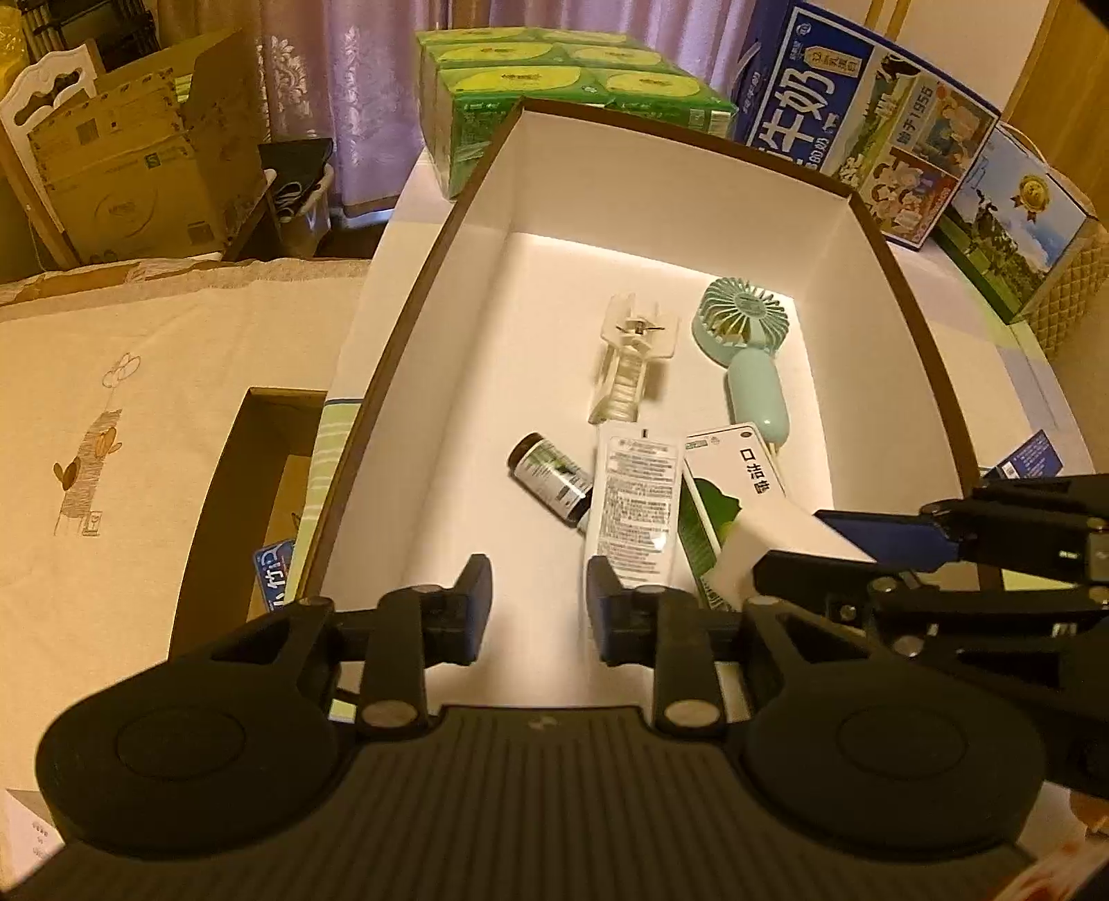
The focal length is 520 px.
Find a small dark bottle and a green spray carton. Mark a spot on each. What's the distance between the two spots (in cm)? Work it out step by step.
Small dark bottle: pixel (551, 475), depth: about 24.9 cm
Green spray carton: pixel (735, 478), depth: about 25.0 cm
Offset across the image: about 9.4 cm
Depth offset = 25.0 - 24.9 = 0.1 cm
Straight-line distance = sqrt(offset across the image^2 + depth offset^2) = sqrt(9.4^2 + 0.1^2) = 9.4 cm
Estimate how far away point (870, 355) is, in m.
0.26
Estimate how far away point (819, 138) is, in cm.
39.0
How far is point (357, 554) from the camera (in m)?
0.16
